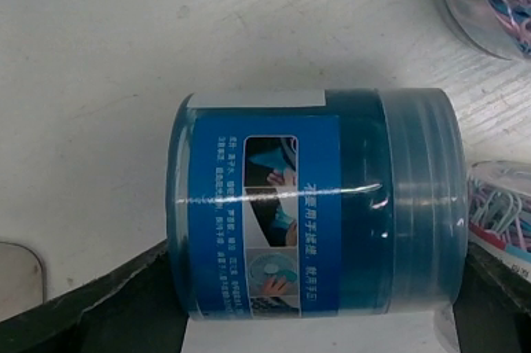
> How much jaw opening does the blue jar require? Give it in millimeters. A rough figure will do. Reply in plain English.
Roughly 70 millimeters.
